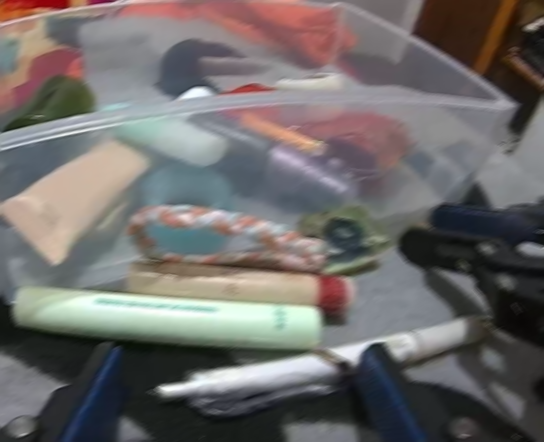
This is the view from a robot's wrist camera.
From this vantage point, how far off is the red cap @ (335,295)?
approx. 140 mm
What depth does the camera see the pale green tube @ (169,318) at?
approx. 118 mm
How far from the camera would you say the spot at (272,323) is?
approx. 123 mm
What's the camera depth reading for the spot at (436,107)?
approx. 152 mm
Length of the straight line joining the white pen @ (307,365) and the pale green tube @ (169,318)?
approx. 47 mm
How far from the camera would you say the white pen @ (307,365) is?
approx. 119 mm
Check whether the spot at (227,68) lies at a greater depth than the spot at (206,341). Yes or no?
yes
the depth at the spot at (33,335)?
approx. 114 mm
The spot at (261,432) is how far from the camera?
approx. 108 mm
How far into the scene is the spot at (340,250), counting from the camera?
approx. 161 mm
